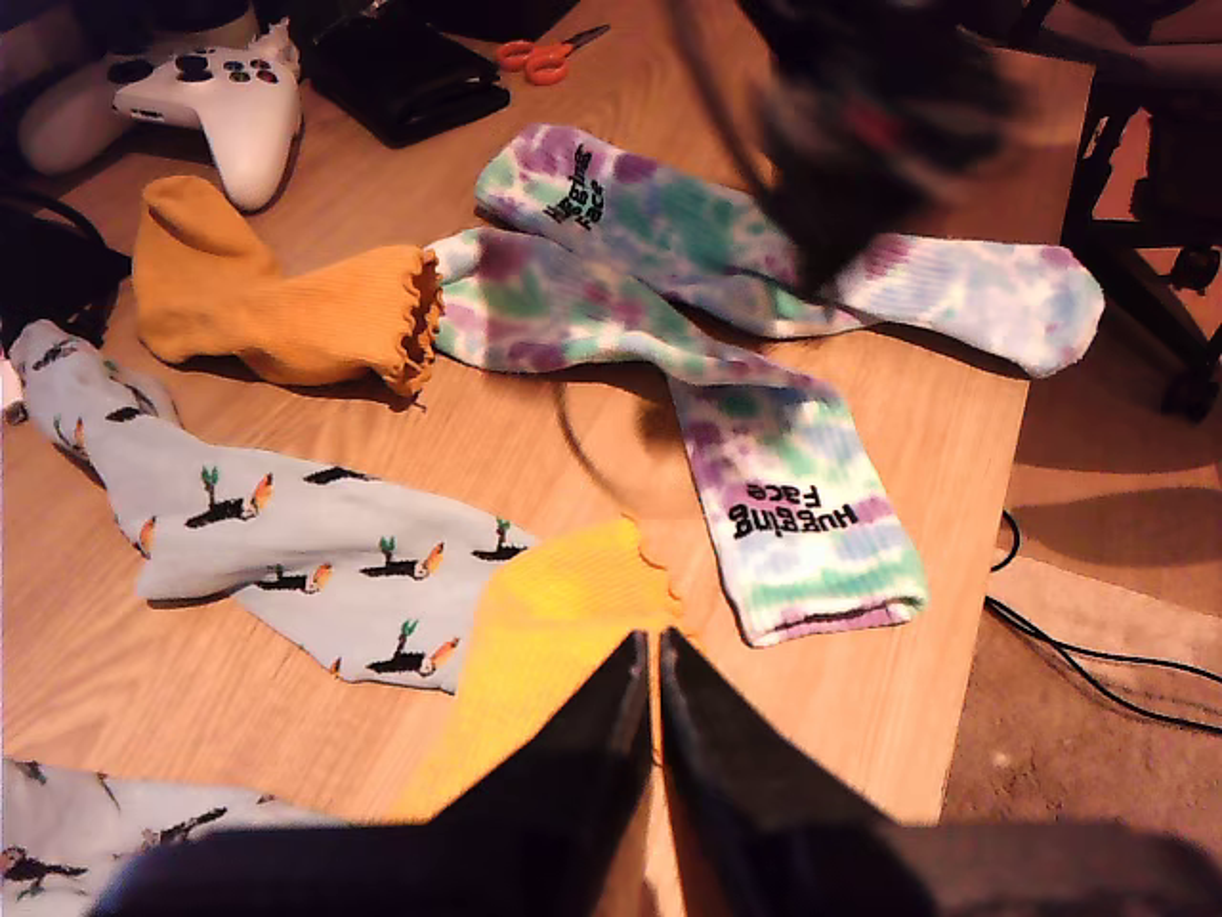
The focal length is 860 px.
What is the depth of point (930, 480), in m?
0.369
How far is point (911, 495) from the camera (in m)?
0.363
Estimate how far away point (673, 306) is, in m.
0.438
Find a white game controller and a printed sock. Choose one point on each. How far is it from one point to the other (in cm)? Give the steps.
White game controller: pixel (231, 94), depth ≈ 47.5 cm
Printed sock: pixel (684, 234), depth ≈ 43.9 cm
Difference across the image ≈ 26.0 cm
Depth difference = 47.5 − 43.9 = 3.6 cm
Total distance = √(difference across the image² + depth difference²) = √(26.0² + 3.6²) = 26.2 cm
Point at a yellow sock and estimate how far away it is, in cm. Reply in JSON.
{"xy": [316, 333], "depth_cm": 35.7}
